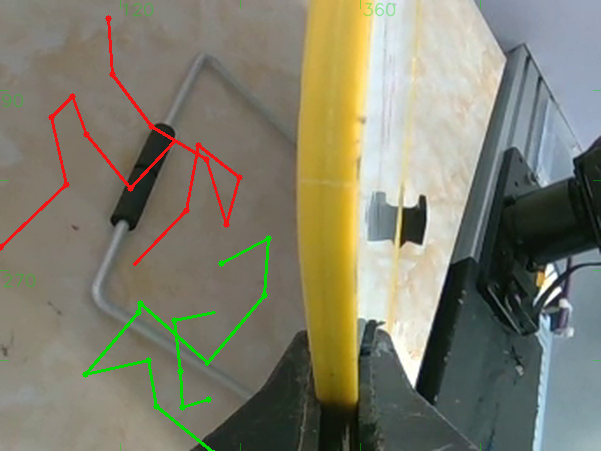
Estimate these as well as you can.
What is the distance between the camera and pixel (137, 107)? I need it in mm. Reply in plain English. In camera coordinates, pixel (137, 107) has a depth of 304 millimetres.
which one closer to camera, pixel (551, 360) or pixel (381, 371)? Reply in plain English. Of pixel (551, 360) and pixel (381, 371), the camera is closer to pixel (381, 371).
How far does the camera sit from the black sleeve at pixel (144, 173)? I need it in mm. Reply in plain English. Measured from the camera, the black sleeve at pixel (144, 173) is 289 millimetres away.
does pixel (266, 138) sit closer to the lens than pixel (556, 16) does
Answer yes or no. Yes
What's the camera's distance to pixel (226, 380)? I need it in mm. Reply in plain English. The z-distance from the camera to pixel (226, 380) is 289 millimetres.
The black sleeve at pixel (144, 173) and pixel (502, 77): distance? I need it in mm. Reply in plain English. The black sleeve at pixel (144, 173) and pixel (502, 77) are 532 millimetres apart.
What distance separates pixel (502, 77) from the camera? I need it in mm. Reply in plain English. Along the camera's viewing axis, pixel (502, 77) is 721 millimetres out.
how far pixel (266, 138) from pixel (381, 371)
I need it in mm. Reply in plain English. The direct distance between pixel (266, 138) and pixel (381, 371) works out to 265 millimetres.
